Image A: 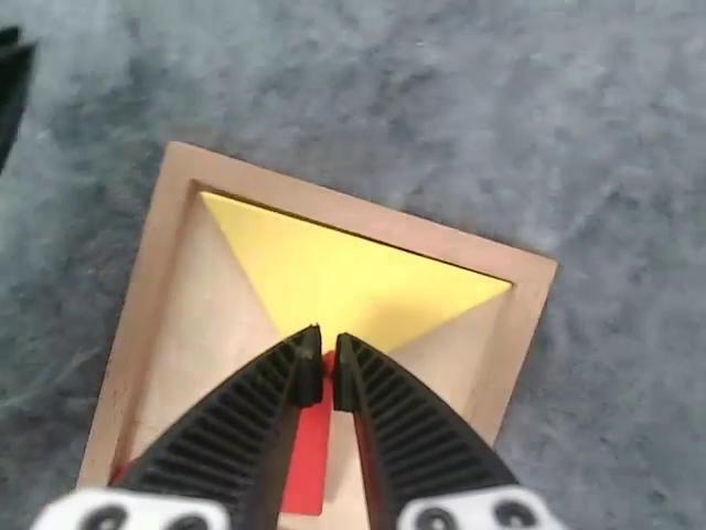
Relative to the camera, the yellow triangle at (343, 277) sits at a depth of 161mm.
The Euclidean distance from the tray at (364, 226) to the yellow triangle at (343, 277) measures 18mm.
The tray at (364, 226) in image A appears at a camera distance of 158mm.
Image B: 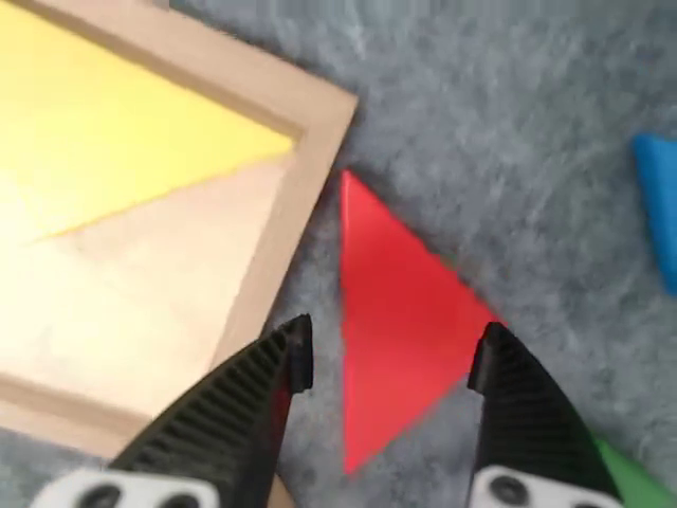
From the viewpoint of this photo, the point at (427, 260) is 131mm away.
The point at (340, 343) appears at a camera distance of 144mm.
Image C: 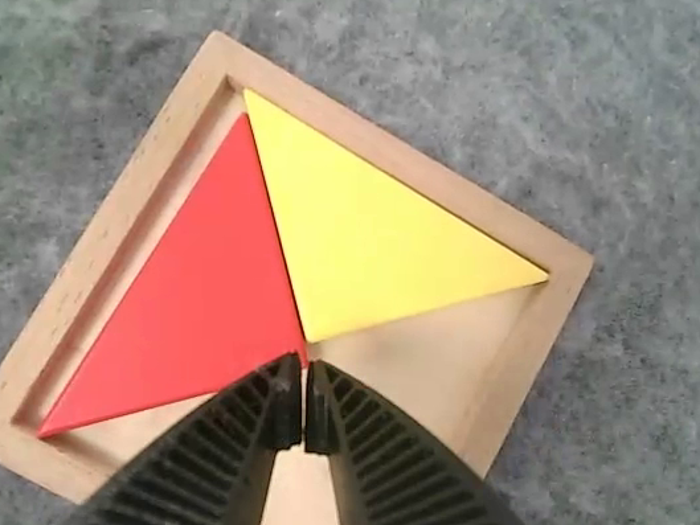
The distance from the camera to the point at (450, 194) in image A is 161mm.
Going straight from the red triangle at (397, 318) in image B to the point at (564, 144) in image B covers 65mm.
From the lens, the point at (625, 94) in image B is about 126mm away.
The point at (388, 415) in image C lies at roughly 106mm from the camera.
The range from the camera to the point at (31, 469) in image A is 171mm.
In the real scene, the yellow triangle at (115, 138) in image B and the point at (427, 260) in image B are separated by 85mm, point to point.
